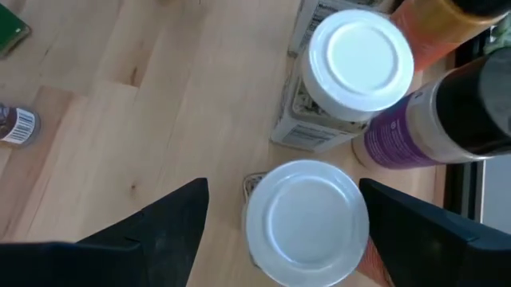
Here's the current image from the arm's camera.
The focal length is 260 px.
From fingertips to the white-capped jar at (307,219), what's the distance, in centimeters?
2.2 centimeters

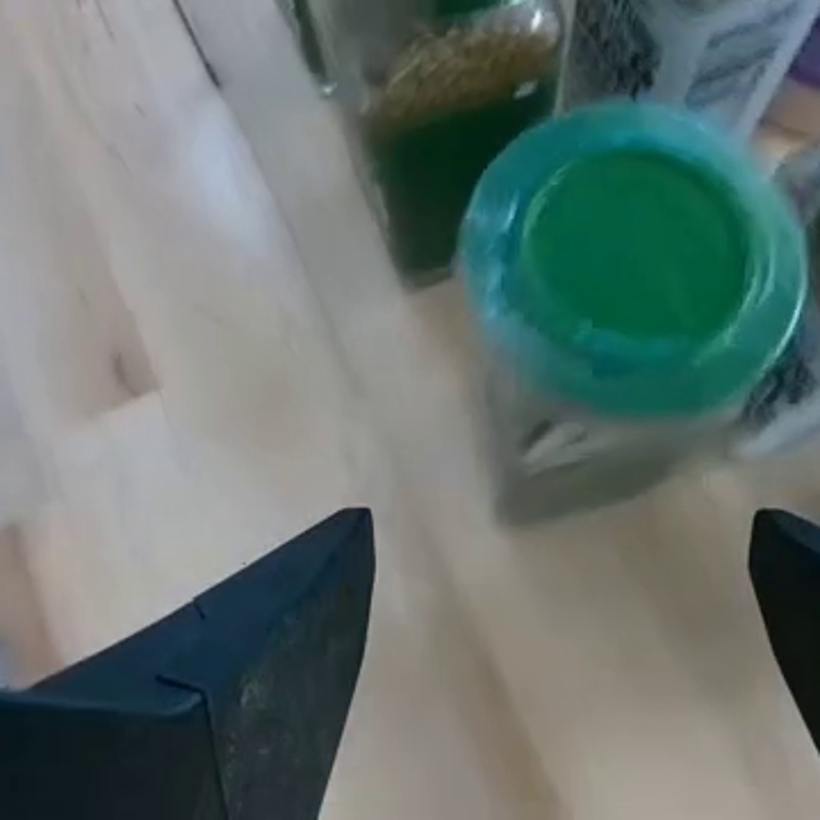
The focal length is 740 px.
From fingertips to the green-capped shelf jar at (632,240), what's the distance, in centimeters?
4.4 centimeters

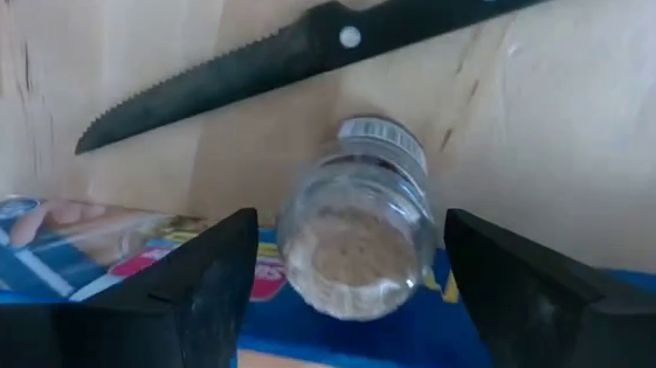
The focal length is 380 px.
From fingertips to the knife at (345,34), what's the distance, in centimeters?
5.6 centimeters

